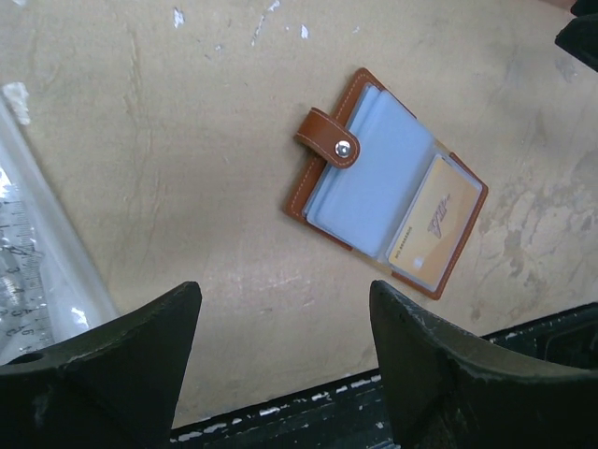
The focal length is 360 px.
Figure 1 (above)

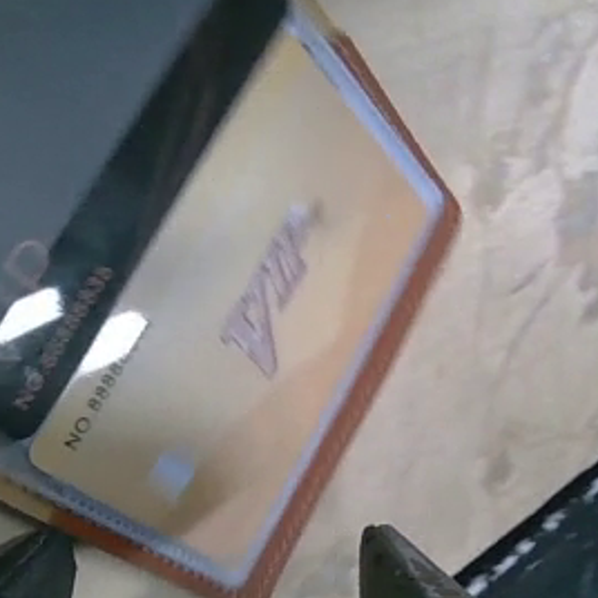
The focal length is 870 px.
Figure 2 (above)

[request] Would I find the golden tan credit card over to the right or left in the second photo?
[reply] left
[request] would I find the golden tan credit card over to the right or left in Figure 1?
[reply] right
